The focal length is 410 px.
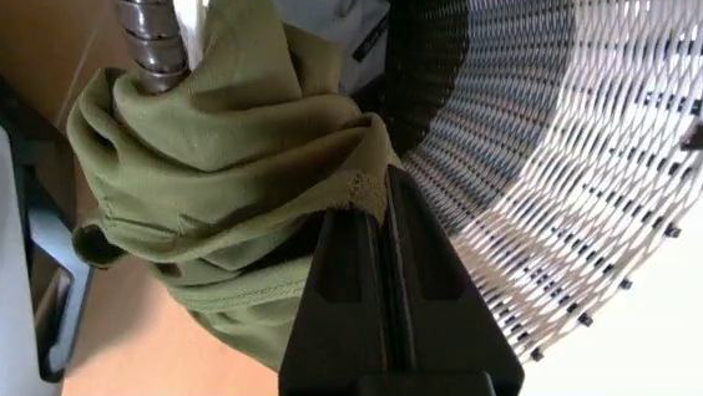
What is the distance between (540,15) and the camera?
38.6 cm

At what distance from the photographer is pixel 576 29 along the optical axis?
350mm

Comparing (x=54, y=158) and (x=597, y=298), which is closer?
(x=597, y=298)

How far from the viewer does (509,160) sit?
1.340 ft

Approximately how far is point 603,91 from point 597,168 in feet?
0.208

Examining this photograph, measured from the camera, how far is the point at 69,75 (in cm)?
49.6

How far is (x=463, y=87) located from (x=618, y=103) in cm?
20.4

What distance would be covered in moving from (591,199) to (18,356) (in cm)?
53.8

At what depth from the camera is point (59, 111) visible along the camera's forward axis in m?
0.501

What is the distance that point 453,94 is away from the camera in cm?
51.2

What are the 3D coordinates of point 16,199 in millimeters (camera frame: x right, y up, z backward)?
(-290, -2, -342)

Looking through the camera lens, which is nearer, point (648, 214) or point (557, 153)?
point (648, 214)

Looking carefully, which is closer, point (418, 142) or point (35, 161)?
point (35, 161)

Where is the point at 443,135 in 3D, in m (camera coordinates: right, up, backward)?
(0.113, 0.078, -0.505)

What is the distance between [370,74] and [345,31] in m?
0.091

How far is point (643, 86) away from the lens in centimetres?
29.6

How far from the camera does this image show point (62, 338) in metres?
0.420

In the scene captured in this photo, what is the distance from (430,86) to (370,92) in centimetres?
11.8

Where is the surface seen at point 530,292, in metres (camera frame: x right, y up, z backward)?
(0.143, -0.075, -0.327)

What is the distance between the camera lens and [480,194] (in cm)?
41.7

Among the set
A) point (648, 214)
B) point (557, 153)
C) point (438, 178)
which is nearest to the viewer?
point (648, 214)

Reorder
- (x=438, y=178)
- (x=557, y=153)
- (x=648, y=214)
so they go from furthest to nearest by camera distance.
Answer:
(x=438, y=178)
(x=557, y=153)
(x=648, y=214)

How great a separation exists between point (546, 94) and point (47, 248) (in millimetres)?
499
